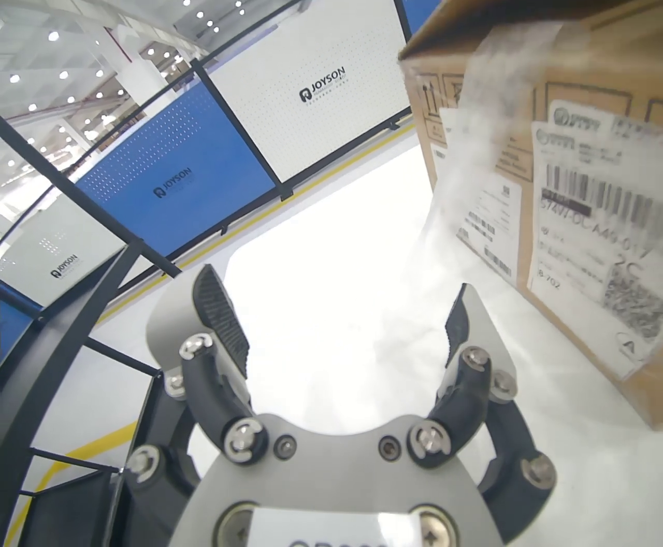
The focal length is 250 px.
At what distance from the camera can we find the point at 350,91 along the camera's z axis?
6.474 feet

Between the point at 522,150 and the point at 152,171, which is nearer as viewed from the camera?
the point at 522,150

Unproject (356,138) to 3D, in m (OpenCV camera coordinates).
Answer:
(0.161, -1.218, 2.203)

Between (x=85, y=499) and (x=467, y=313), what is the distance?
1.747 metres

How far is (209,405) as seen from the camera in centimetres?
6.4

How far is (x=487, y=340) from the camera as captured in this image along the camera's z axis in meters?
0.096

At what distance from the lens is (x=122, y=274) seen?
0.434m

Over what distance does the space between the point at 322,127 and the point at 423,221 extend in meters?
2.173

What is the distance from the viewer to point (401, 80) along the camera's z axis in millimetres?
1981

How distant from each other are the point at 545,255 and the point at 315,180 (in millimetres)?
2305

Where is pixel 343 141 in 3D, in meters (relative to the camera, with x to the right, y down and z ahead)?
(0.049, -1.189, 2.195)

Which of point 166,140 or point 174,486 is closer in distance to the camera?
point 174,486

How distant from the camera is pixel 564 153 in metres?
0.089

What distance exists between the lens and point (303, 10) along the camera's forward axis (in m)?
1.614

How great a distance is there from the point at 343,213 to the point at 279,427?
1.177 ft

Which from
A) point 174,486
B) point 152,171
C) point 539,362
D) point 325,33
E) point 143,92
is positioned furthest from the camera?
point 143,92

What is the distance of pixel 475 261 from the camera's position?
0.230 metres

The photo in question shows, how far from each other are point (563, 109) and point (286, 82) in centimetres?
231.6

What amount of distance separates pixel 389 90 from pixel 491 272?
238.1cm

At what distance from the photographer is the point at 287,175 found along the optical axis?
90.17 inches

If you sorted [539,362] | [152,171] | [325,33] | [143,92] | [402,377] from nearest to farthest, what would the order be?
1. [539,362]
2. [402,377]
3. [325,33]
4. [152,171]
5. [143,92]

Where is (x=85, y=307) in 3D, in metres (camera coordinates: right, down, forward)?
(-0.381, 0.051, 0.351)

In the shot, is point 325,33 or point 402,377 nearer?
point 402,377
